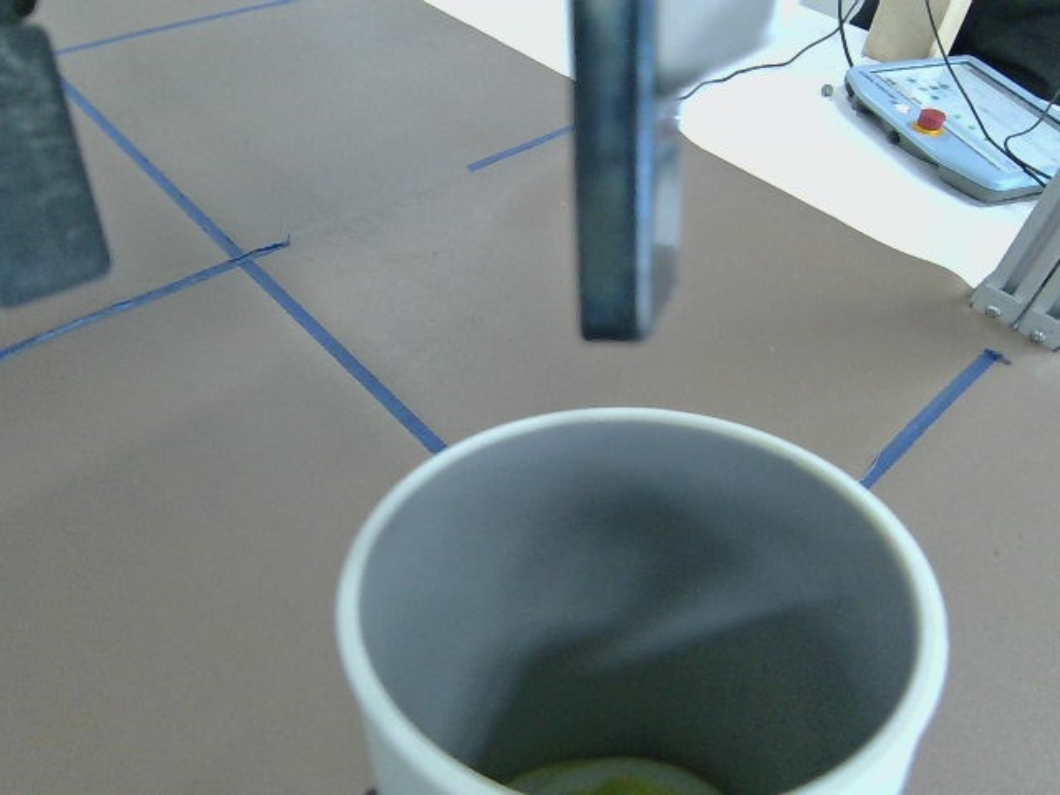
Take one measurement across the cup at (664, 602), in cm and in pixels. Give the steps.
Physical size ~ 9.0 cm
Endpoints: (338, 602), (941, 602)
Size in the image = 941 - 338 = 603 px
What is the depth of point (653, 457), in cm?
13.8
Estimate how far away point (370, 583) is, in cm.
11.1
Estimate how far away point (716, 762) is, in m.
0.146
